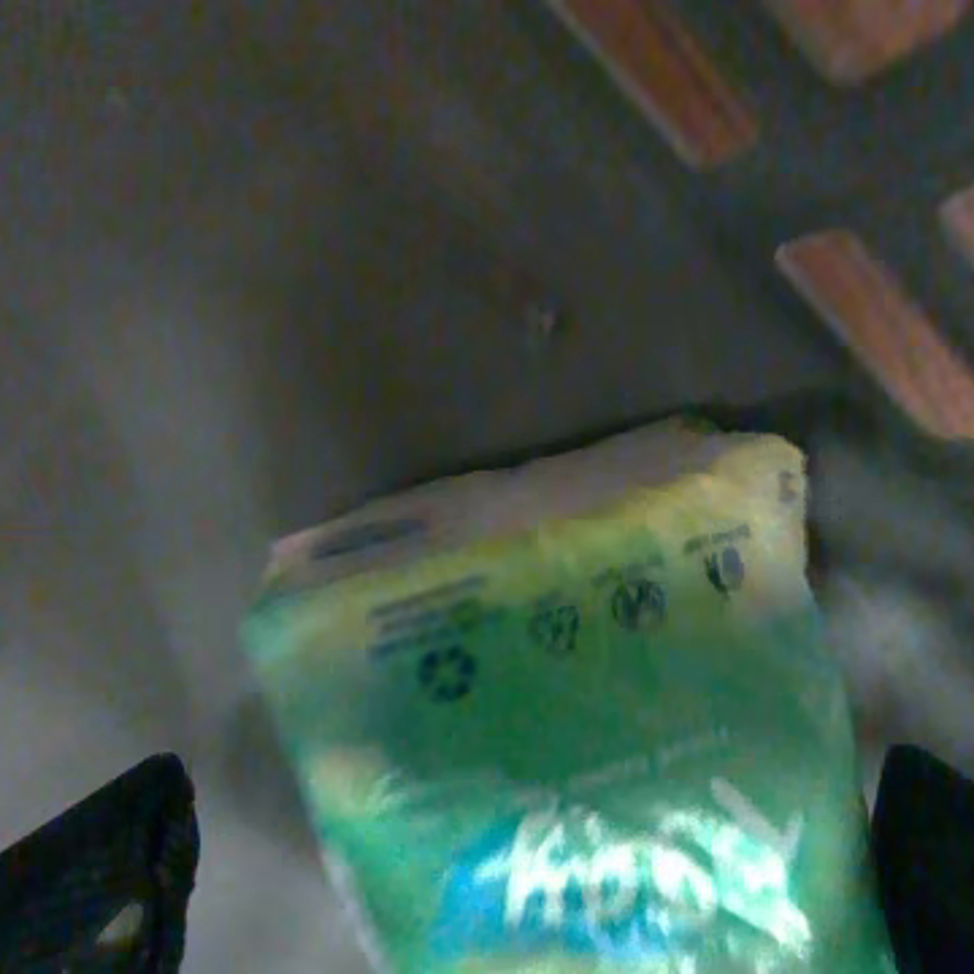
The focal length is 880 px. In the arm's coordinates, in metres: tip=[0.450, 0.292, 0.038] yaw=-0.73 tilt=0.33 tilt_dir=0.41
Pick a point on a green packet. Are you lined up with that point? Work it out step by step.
Green packet: pixel (547, 675)
Spot straight below the gripper: (532, 799)
Error right in the picture ≈ -0.002 m
Error up in the picture ≈ 0.023 m
Picture right, in the arm's axes = (cos(yaw), sin(yaw)) = (cos(-0.73), sin(-0.73)) = (0.745, -0.667)
Picture up, in the arm's axes = (-sin(yaw), cos(yaw)) = (0.667, 0.745)
Move = error right × picture right + error up × picture up = -0.002 × (0.745, -0.667) + 0.023 × (0.667, 0.745) = (0.014, 0.018) m
New position = tip + move = (0.450, 0.292) + (0.014, 0.018) = (0.464, 0.310) m
Length of the move = √(0.014² + 0.018²) = 0.023 m
Lined up (within 0.02 m)? 0.023 ≥ 0.02, so no
